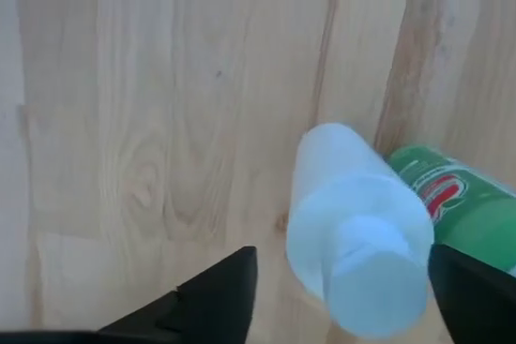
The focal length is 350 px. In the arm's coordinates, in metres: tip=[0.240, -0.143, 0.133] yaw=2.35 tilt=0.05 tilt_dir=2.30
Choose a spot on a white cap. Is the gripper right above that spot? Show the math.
White cap: at (374, 272)
Going straight down, the gripper lands at: (341, 256)
Error right in the image: about 0.007 m
Error up in the image: about 0.003 m
Image right, in the arm's axes = (cos(yaw), sin(yaw)) = (cos(2.35), sin(2.35)) = (-0.703, 0.711)
Image up, in the arm's axes = (-sin(yaw), cos(yaw)) = (-0.711, -0.703)
Move = error right * image right + error up * image up = 0.007 * (-0.703, 0.711) + 0.003 * (-0.711, -0.703) = (-0.007, 0.003) m
Goal = tip + move = (0.240, -0.143) + (-0.007, 0.003) = (0.233, -0.140) m
Distance to move = sqrt((-0.007)^2 + 0.003^2) = 0.008 m
Lined up (within 0.02 m)? 0.008 < 0.02, so yes
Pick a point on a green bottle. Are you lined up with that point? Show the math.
Green bottle: at (497, 225)
Going straight down, the gripper lands at: (341, 256)
Error right in the image: about 0.054 m
Error up in the image: about 0.006 m
Image right, in the arm's axes = (cos(yaw), sin(yaw)) = (cos(2.35), sin(2.35)) = (-0.703, 0.711)
Image up, in the arm's axes = (-sin(yaw), cos(yaw)) = (-0.711, -0.703)
Move = error right * image right + error up * image up = 0.054 * (-0.703, 0.711) + 0.006 * (-0.711, -0.703) = (-0.042, 0.034) m
Goal = tip + move = (0.240, -0.143) + (-0.042, 0.034) = (0.198, -0.109) m
Distance to move = sqrt((-0.042)^2 + 0.034^2) = 0.054 m
Lined up (within 0.02 m)? 0.054 >= 0.02, so no
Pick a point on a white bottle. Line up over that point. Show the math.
White bottle: at (360, 228)
Going straight down, the gripper lands at: (341, 256)
Error right in the image: about 0.006 m
Error up in the image: about 0.010 m
Image right, in the arm's axes = (cos(yaw), sin(yaw)) = (cos(2.35), sin(2.35)) = (-0.703, 0.711)
Image up, in the arm's axes = (-sin(yaw), cos(yaw)) = (-0.711, -0.703)
Move = error right * image right + error up * image up = 0.006 * (-0.703, 0.711) + 0.010 * (-0.711, -0.703) = (-0.011, -0.003) m
Goal = tip + move = (0.240, -0.143) + (-0.011, -0.003) = (0.229, -0.146) m
Distance to move = sqrt((-0.011)^2 + (-0.003)^2) = 0.011 m
Lined up before moving (within 0.02 m)? 0.011 < 0.02, so yes
